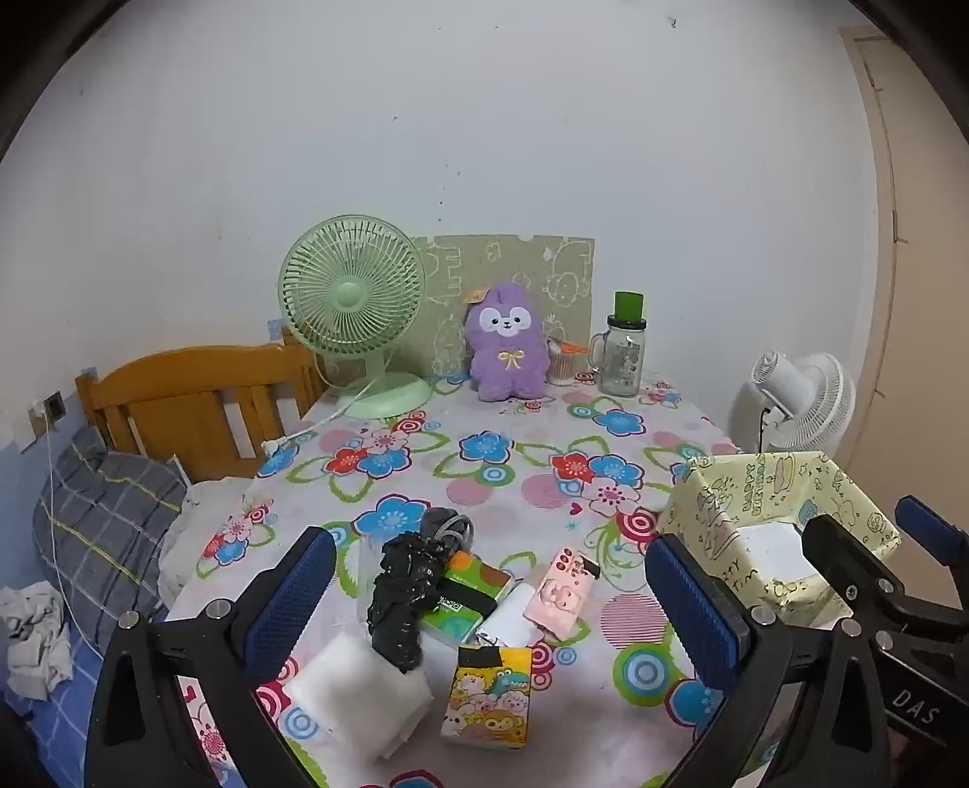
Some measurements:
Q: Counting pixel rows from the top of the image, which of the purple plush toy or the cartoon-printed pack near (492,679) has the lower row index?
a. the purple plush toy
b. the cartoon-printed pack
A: a
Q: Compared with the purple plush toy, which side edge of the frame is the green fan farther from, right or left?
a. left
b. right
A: b
